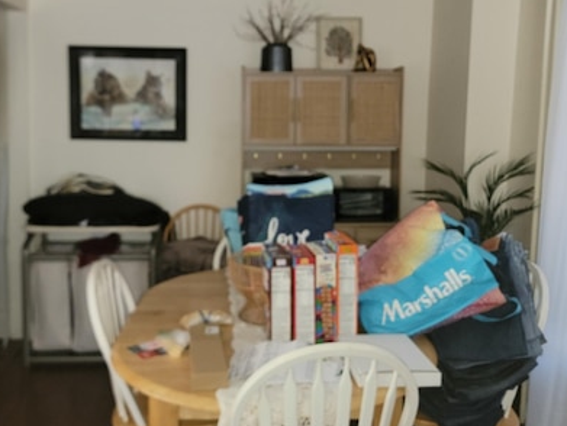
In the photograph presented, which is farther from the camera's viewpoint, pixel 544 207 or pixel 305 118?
pixel 305 118

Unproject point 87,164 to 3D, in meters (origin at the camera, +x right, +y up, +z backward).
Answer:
(-1.22, 0.30, -3.88)

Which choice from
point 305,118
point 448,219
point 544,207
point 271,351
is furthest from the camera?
point 305,118

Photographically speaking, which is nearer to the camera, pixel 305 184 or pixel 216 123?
pixel 305 184

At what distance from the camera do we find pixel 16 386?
333 cm

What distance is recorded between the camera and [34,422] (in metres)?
2.95

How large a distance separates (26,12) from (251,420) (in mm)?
3145

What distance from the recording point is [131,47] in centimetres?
379

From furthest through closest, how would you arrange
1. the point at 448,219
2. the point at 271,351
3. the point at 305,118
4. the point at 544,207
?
the point at 305,118, the point at 544,207, the point at 448,219, the point at 271,351

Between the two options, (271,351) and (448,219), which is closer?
(271,351)

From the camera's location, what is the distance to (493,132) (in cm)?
339

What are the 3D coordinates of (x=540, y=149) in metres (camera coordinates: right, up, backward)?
(1.15, 0.29, -2.94)

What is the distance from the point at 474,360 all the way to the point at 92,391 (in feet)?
7.13

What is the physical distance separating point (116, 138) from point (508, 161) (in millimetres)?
2248

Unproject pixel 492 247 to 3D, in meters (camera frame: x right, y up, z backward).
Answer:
(0.69, -0.11, -2.18)

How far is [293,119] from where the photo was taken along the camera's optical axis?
12.0 feet

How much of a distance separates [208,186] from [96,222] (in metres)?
0.76

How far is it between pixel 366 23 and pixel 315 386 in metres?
2.94

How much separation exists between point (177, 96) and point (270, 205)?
5.35 ft

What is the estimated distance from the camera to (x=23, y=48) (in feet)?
12.3

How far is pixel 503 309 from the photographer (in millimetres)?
1907

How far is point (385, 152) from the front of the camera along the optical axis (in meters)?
3.98

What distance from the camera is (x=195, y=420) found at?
6.62 ft
